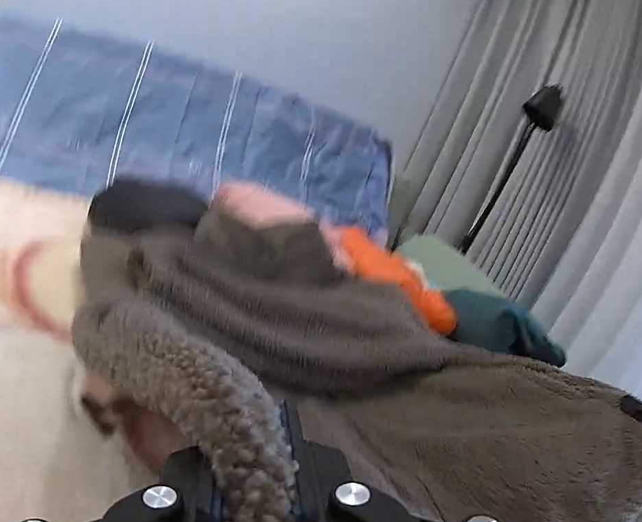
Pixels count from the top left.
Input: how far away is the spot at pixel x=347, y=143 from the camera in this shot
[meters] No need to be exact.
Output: Approx. 1.53 m
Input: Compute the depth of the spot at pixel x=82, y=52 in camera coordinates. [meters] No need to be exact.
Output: Approx. 1.02 m
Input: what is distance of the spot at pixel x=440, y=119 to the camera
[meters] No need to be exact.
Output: Approx. 1.84 m
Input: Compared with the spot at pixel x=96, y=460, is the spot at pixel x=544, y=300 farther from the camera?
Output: Yes
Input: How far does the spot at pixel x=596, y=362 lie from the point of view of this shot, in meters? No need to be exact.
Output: Approx. 1.13 m
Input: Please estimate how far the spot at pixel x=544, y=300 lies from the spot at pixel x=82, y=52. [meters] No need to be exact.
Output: Approx. 1.65 m
